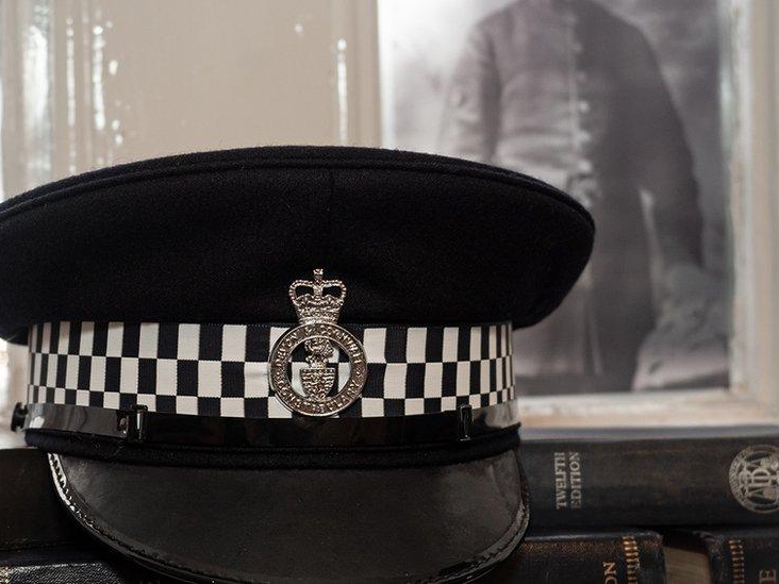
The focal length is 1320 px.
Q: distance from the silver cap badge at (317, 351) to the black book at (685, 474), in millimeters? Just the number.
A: 196
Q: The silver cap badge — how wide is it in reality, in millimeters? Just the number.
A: 34
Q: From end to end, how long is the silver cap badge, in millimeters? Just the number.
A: 53
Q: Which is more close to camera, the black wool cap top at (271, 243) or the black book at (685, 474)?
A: black wool cap top
